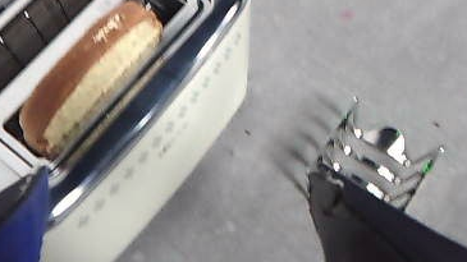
The gap between the jaw tips and the rack at pixel (378, 159) is about 16.2 in.
From the look of it, the toaster at pixel (145, 182) is 16.0 in from the camera.
From the hand's current position, the toaster at pixel (145, 182) is to the left.
